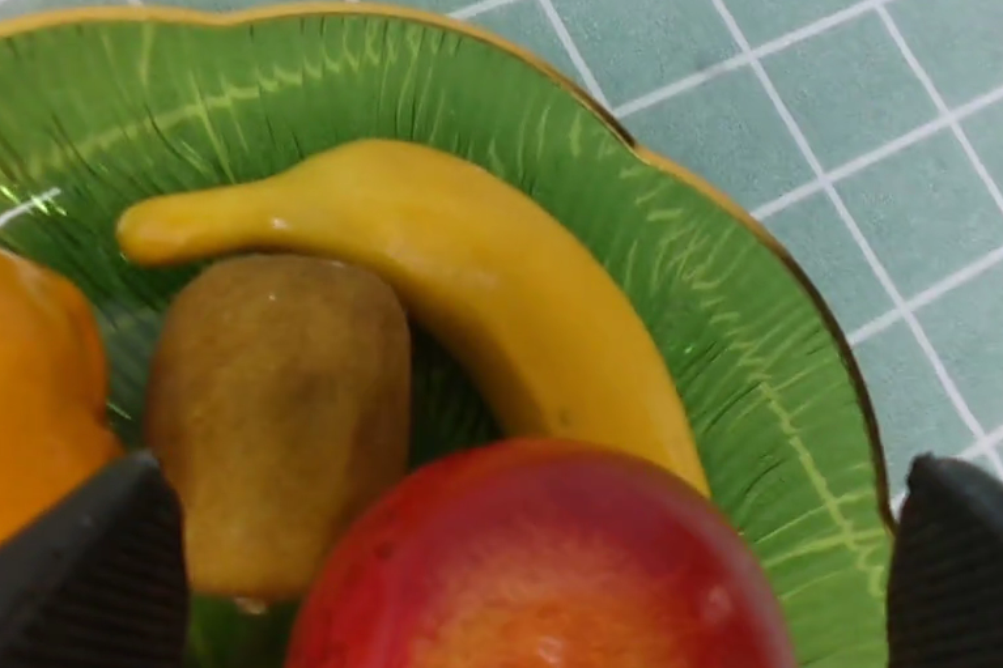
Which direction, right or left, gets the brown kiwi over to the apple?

right

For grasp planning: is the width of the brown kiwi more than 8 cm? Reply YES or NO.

NO

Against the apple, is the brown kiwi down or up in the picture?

up

